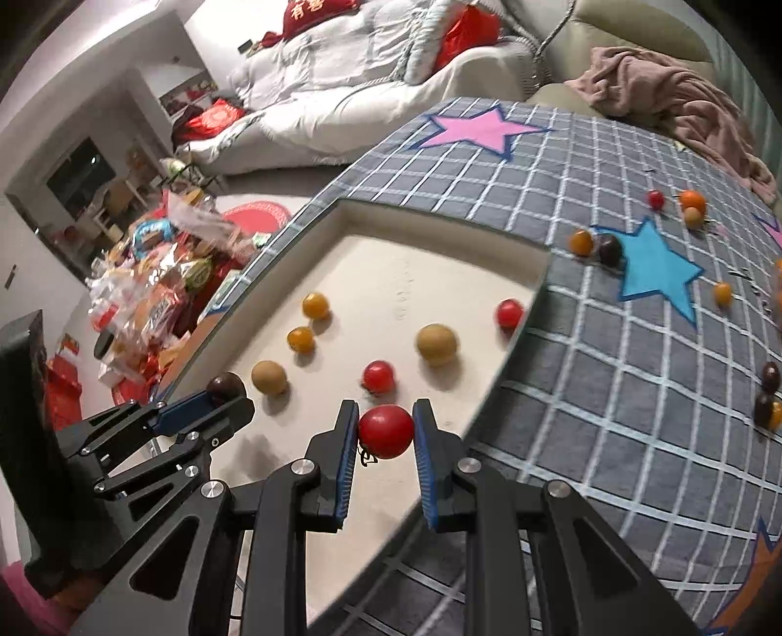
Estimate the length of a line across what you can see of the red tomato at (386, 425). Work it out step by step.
Actual span ≈ 2.2 cm
Edges: (386, 404), (386, 459)
Apparent span = 459 - 404 = 55 px
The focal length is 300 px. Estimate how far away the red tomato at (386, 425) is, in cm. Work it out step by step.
Depth = focal length * actual span / apparent span = 300 * 2.2 / 55 = 12.0 cm
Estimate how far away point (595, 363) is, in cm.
16.2
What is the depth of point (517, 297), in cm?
20.4
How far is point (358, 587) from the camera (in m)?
0.13
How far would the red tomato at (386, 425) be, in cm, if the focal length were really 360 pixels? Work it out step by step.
Depth = focal length * actual span / apparent span = 360 * 2.2 / 55 = 14.4 cm
